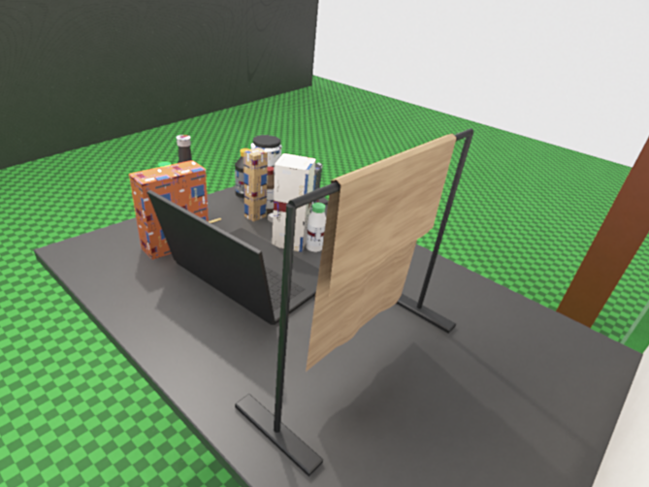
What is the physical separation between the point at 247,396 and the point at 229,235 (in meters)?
0.269

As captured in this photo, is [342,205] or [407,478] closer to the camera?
[342,205]

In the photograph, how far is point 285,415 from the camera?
67.1cm

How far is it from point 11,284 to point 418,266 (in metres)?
1.976

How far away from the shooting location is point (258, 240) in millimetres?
1078

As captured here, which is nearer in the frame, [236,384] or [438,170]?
[438,170]

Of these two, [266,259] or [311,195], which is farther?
[266,259]

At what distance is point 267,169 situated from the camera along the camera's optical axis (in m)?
1.133

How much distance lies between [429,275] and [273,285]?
1.072 ft

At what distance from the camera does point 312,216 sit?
1.040m

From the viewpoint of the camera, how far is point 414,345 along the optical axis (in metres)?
0.834

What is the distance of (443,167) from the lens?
67.4cm

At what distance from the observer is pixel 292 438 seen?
0.626 m

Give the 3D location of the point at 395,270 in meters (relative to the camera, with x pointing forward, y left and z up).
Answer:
(0.753, -0.123, -0.046)

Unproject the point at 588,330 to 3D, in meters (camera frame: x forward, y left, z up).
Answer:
(0.929, -0.562, -0.185)

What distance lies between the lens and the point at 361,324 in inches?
29.53

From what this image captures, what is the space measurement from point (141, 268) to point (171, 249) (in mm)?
80

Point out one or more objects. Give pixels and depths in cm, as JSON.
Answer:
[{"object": "box", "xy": [288, 187], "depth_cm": 99.1}, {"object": "bottle", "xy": [315, 228], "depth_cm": 104.7}]
